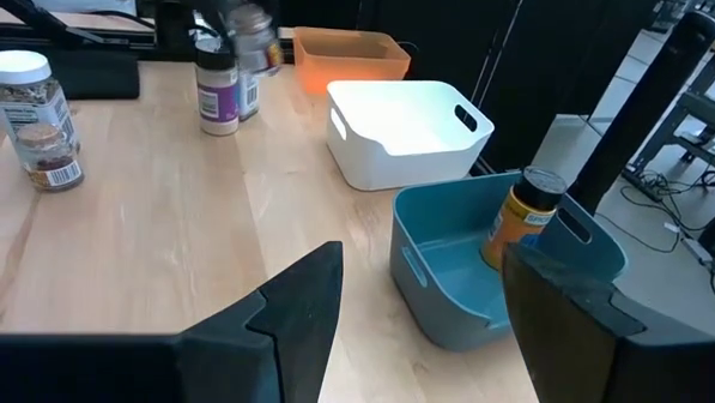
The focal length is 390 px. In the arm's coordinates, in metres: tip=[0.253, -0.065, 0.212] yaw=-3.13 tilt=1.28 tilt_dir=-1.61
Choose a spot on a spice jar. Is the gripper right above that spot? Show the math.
Spice jar: pixel (43, 146)
Going straight down, the gripper lands: below the picture
Offset right in the picture ≈ -0.301 m
Offset up in the picture ≈ 0.223 m
Picture right, in the arm's axes = (cos(yaw), sin(yaw)) = (cos(-3.13), sin(-3.13)) = (-1.000, -0.012)
Picture up, in the arm's axes = (-sin(yaw), cos(yaw)) = (0.012, -1.000)
Move = offset right × picture right + offset up × picture up = -0.301 × (-1.000, -0.012) + 0.223 × (0.012, -1.000) = (0.304, -0.219) m
Target = tip + move = (0.253, -0.065) + (0.304, -0.219) = (0.557, -0.284) m
Distance to move = √(0.304² + (-0.219)²) = 0.375 m
Lined up (within 0.02 m)? 0.375 ≥ 0.02, so no
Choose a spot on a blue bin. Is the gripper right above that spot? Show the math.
Blue bin: pixel (459, 311)
Going straight down, the gripper lands: below the picture
Offset right in the picture ≈ 0.066 m
Offset up in the picture ≈ 0.096 m
Picture right, in the arm's axes = (cos(yaw), sin(yaw)) = (cos(-3.13), sin(-3.13)) = (-1.000, -0.012)
Picture up, in the arm's axes = (-sin(yaw), cos(yaw)) = (0.012, -1.000)
Move = offset right × picture right + offset up × picture up = 0.066 × (-1.000, -0.012) + 0.096 × (0.012, -1.000) = (-0.065, -0.097) m
Target = tip + move = (0.253, -0.065) + (-0.065, -0.097) = (0.188, -0.162) m
Distance to move = √((-0.065)² + (-0.097)²) = 0.117 m
Lined up (within 0.02 m)? 0.117 ≥ 0.02, so no
